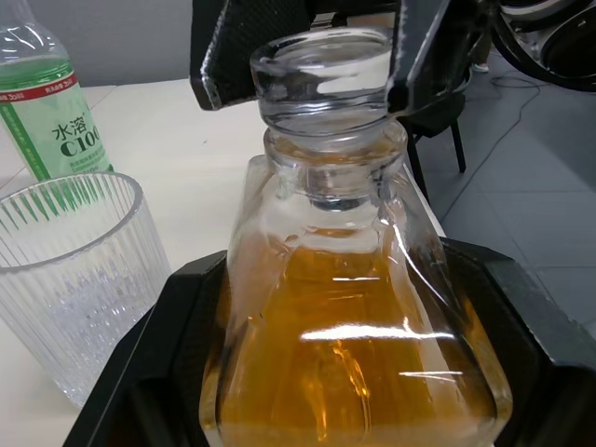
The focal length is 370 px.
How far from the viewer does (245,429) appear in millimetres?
64

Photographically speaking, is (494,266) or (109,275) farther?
(109,275)

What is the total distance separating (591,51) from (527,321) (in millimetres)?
266

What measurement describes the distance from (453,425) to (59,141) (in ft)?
1.023

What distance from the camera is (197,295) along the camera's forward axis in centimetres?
7.0

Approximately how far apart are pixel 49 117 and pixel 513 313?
0.313 metres

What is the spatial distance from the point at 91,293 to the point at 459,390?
12.4 cm

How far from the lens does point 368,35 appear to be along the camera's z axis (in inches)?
2.77

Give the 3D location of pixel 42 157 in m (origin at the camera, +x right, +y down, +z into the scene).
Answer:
(-0.194, -0.047, 0.275)

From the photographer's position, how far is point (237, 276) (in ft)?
0.255

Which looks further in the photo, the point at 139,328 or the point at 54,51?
the point at 54,51

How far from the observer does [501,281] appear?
0.068 meters

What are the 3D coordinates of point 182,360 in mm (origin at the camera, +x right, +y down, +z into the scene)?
(-20, 24, 61)

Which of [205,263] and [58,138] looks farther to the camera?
[58,138]

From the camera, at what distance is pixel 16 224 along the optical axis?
0.158 metres

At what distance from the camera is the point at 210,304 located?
0.236 ft

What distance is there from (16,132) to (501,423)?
13.02 inches

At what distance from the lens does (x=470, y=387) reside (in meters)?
0.064

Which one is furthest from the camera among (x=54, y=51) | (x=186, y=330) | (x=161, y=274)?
(x=54, y=51)

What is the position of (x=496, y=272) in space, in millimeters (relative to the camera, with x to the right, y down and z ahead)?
(38, 10, 70)

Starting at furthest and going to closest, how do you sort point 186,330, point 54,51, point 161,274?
1. point 54,51
2. point 161,274
3. point 186,330

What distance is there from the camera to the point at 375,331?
69 millimetres
